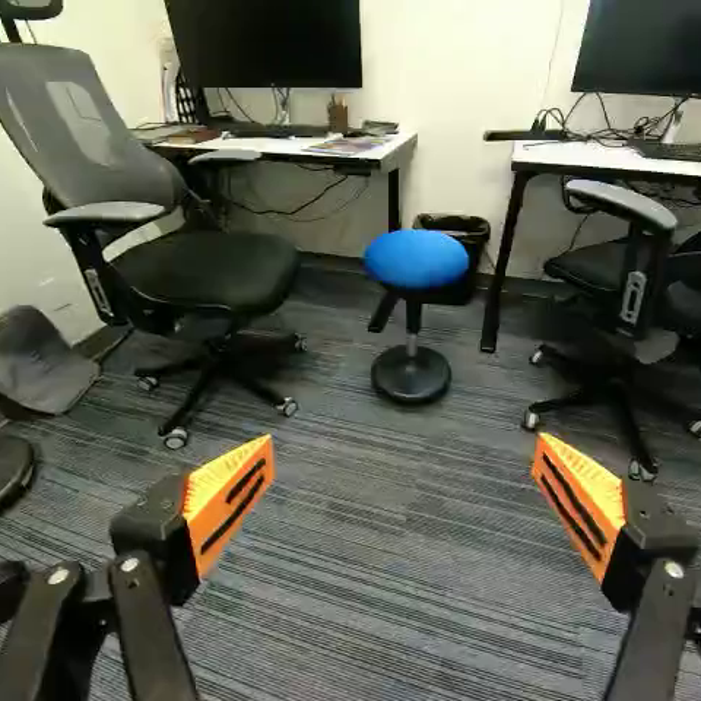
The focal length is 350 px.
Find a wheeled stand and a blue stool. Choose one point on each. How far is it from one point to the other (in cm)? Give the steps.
Wheeled stand: pixel (611, 386), depth ≈ 132.7 cm
Blue stool: pixel (414, 262), depth ≈ 97.8 cm
Offset across the image ≈ 86.2 cm
Depth offset = 132.7 - 97.8 = 34.9 cm
Total distance = √(offset across the image² + depth offset²) = √(86.2² + 34.9²) = 93.0 cm
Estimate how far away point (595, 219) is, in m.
1.658
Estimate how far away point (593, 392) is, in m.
1.295
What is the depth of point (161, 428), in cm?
119.4
